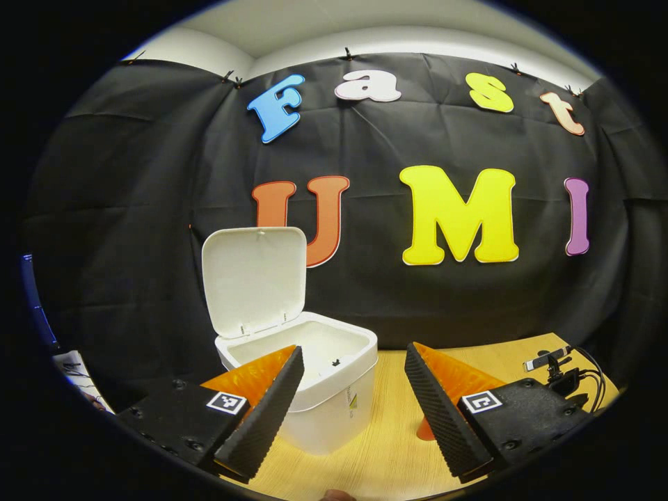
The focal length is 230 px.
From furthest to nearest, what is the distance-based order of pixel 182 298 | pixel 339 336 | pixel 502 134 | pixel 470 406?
1. pixel 182 298
2. pixel 502 134
3. pixel 339 336
4. pixel 470 406

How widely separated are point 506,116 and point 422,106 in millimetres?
312

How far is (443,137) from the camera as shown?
0.52 m

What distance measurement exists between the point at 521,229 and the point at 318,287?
0.63 meters

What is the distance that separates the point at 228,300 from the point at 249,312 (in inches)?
1.90

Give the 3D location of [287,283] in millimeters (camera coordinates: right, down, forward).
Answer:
(-86, 67, 391)

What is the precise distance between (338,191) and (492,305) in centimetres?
59.2

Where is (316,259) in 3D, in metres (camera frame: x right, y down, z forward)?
(-0.049, 0.030, 0.634)

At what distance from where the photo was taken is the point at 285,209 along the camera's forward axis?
65.4 cm

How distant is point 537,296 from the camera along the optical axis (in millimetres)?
463

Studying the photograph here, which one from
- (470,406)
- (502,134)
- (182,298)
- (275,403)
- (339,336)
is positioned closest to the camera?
(470,406)

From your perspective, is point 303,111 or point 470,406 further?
point 303,111

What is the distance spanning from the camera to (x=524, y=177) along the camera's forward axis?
0.45m

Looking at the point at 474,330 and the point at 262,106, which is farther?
the point at 262,106

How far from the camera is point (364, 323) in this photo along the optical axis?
61.5 centimetres

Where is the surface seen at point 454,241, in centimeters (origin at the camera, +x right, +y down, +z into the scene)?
(31.7, -3.0, 52.4)

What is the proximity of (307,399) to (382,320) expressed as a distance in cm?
43.2

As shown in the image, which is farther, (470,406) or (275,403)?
(275,403)

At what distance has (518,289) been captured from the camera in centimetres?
47.7

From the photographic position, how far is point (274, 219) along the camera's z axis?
66.4 centimetres

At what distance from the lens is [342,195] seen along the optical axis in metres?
0.61

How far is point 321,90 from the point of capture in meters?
0.63

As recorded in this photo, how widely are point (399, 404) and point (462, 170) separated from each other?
729 millimetres
